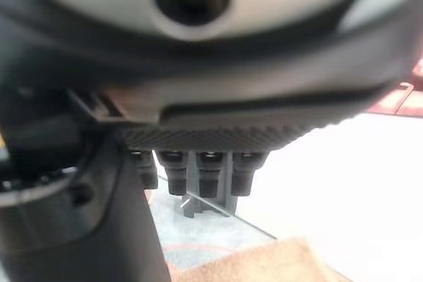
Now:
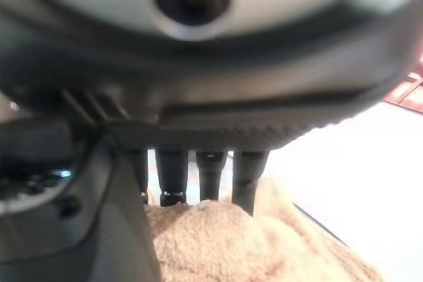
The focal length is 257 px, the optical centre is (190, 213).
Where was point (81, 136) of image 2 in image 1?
on the gripper
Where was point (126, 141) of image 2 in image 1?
on the gripper
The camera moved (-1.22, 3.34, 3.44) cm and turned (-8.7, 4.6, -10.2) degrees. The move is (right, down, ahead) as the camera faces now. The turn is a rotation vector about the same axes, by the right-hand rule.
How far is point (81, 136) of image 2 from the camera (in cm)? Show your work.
Same point in image 1: it moves with the camera, so can't triangulate
Estimated depth ≈ 5.3 cm
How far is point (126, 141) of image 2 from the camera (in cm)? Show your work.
Same point in image 1: it moves with the camera, so can't triangulate
Estimated depth ≈ 7.1 cm
